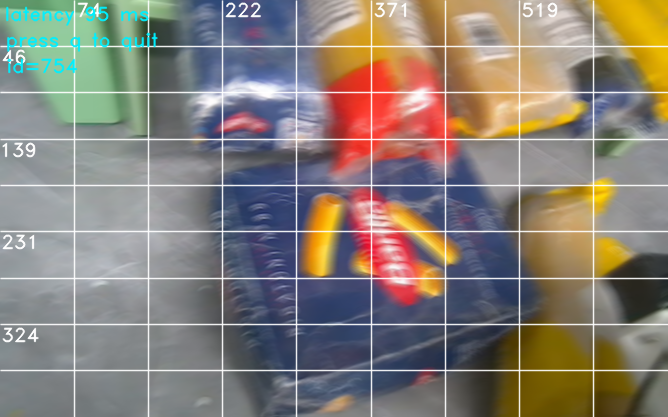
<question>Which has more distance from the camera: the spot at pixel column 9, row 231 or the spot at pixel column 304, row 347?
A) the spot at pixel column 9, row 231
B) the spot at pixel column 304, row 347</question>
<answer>A</answer>
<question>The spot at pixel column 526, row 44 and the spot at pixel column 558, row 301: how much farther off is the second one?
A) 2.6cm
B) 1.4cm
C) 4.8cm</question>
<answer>C</answer>
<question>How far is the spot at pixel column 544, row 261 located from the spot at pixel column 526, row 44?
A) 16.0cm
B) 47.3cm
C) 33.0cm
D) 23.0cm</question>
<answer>A</answer>
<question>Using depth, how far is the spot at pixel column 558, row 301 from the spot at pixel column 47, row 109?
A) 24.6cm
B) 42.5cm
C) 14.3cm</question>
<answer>B</answer>
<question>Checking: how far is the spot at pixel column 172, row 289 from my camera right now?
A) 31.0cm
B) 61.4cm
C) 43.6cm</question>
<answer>A</answer>
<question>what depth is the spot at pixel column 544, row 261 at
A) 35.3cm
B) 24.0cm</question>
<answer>A</answer>
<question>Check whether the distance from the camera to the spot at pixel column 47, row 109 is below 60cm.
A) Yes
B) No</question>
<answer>A</answer>
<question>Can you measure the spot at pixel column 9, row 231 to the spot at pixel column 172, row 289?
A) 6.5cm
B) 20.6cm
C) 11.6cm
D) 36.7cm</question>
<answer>C</answer>
